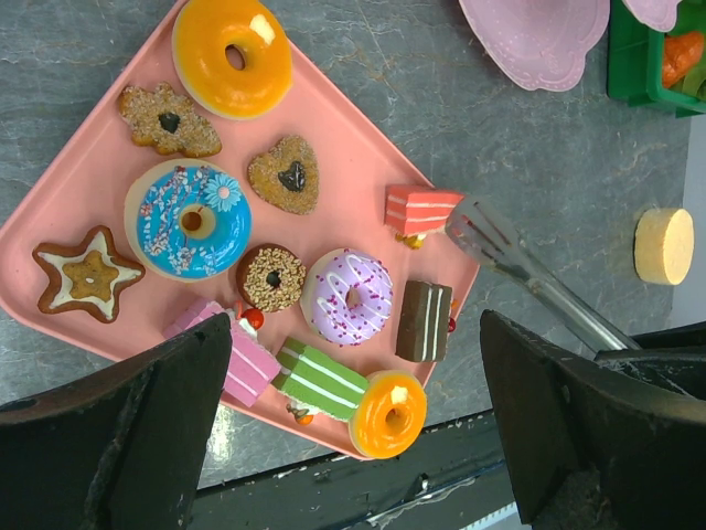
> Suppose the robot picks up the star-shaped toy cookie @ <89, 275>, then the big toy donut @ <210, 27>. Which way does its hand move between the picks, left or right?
right
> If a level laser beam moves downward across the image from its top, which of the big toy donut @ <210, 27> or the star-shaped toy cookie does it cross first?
the big toy donut
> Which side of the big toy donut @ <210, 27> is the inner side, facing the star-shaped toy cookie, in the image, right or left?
left
